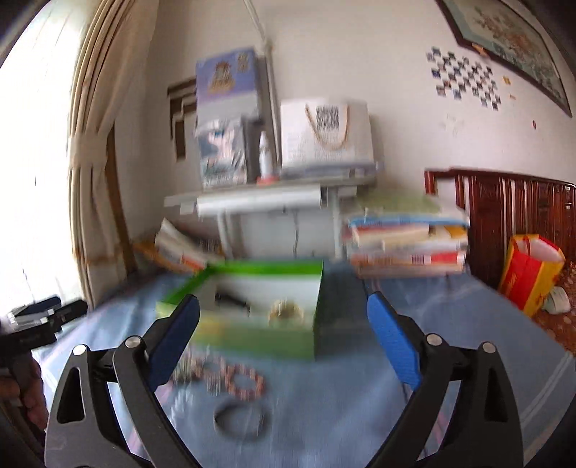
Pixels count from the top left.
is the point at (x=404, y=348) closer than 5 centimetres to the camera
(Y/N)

N

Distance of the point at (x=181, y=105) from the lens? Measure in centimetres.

The depth is 63.2 centimetres.

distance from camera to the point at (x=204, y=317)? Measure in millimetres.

Its depth is about 302 millimetres.

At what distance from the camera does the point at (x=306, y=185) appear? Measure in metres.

Depth: 0.395 metres.

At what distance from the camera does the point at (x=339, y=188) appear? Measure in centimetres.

I'd say 40.4 centimetres.

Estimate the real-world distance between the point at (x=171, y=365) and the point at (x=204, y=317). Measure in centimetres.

About 25.5 centimetres, straight-line.

